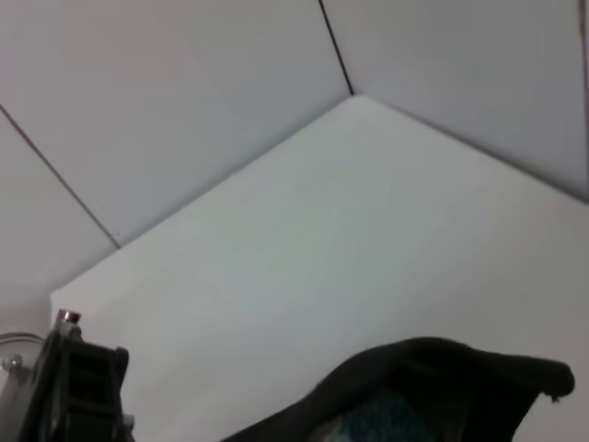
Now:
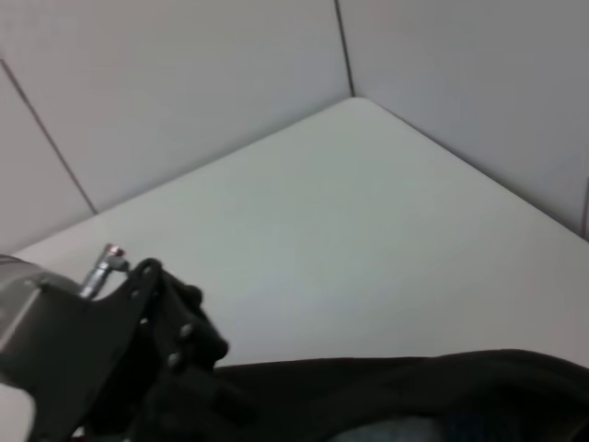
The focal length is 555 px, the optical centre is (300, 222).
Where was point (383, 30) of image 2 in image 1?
[368, 28]
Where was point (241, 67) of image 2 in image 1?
[237, 85]
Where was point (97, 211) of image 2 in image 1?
[119, 245]
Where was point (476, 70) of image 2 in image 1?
[462, 54]
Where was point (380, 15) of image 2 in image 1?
[363, 13]
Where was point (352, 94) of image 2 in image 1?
[351, 94]
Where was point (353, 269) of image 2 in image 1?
[368, 268]
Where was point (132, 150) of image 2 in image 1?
[144, 181]
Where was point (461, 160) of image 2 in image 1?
[464, 144]
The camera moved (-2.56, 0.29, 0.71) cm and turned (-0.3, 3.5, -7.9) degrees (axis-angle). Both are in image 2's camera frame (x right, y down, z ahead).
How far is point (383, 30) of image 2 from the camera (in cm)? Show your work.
In image 1: (368, 28)
Lens distortion: small
Without the rotation = (368, 28) rotated by (0.3, -3.5, 7.9) degrees = (360, 35)
Shift in x = 360 - 383 = -23 px
Pixels from centre = 360 - 300 = 60 px
Depth = (focal length * move right - pixels from centre * move ahead) / shift = (555 * (-2.56) - 60 * 0.71) / (-23) = (-1420.8 - 42.6) / (-23) = -1463.4 / (-23) = 63.6 cm
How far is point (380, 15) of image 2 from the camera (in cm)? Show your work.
In image 1: (363, 13)
Lens distortion: small
Without the rotation = (363, 13) rotated by (0.3, -3.5, 7.9) degrees = (357, 19)
Shift in x = 357 - 380 = -23 px
Pixels from centre = 357 - 300 = 57 px
Depth = (focal length * move right - pixels from centre * move ahead) / shift = (555 * (-2.56) - 57 * 0.71) / (-23) = (-1420.8 - 40.47) / (-23) = -1461.27 / (-23) = 63.5 cm
